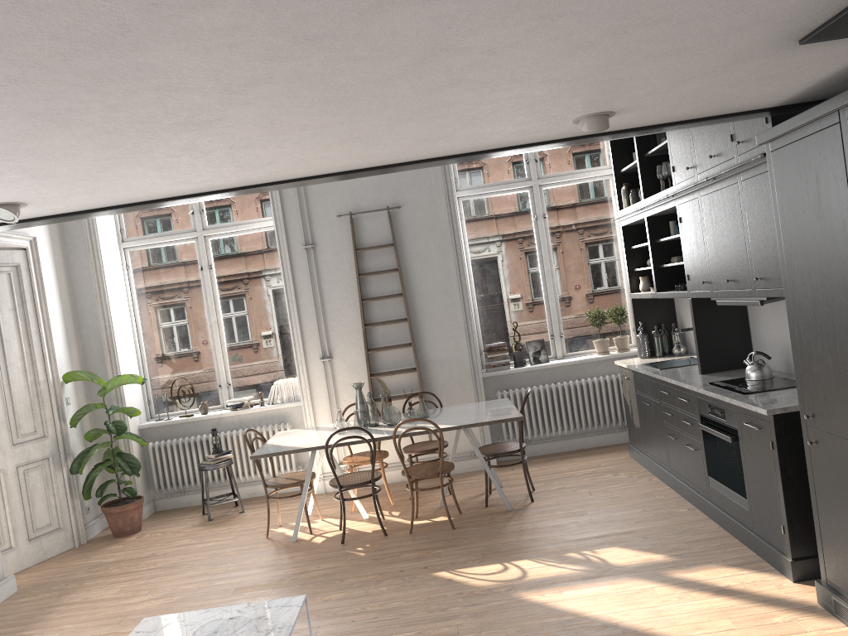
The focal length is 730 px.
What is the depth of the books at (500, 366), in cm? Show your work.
Opposite edges: (485, 368), (511, 365)
Actual span: about 28.1 cm
Apparent span = sqrt((511 - 485)^2 + (368 - 365)^2) = 26 px
Distance from the camera = focal length * actual span / apparent span = 730 * 28.1 / 26 = 789.0 cm
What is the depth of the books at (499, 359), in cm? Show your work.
Opposite edges: (484, 359), (510, 359)
Actual span: about 27.8 cm
Apparent span = 510 - 484 = 26 px
Distance from the camera = focal length * actual span / apparent span = 730 * 27.8 / 26 = 780.5 cm
